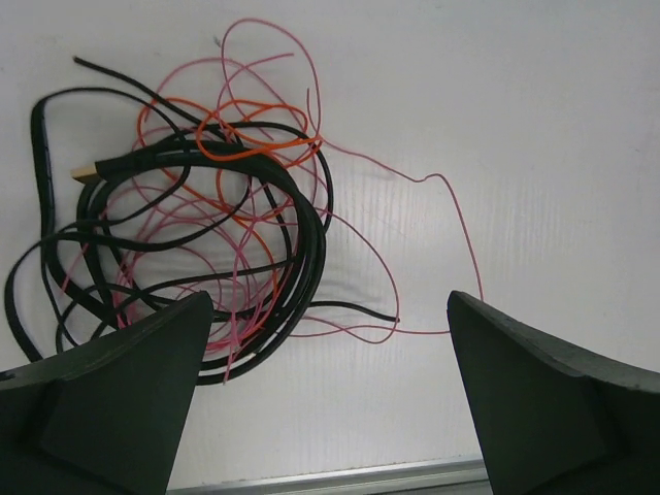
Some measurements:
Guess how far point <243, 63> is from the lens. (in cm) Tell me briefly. Point <243, 63> has a depth from the camera of 22.9 cm.
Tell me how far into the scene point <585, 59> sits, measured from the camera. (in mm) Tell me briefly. From the lens, point <585, 59> is about 270 mm away.
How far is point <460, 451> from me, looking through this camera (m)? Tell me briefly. From the lens, point <460, 451> is about 0.293 m away.
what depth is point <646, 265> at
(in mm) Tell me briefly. The distance from the camera to point <646, 265> is 303 mm.
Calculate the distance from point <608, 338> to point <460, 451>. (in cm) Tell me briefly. The segment joining point <608, 338> and point <460, 451> has a length of 14.2 cm.
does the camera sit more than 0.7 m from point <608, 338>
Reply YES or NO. NO.
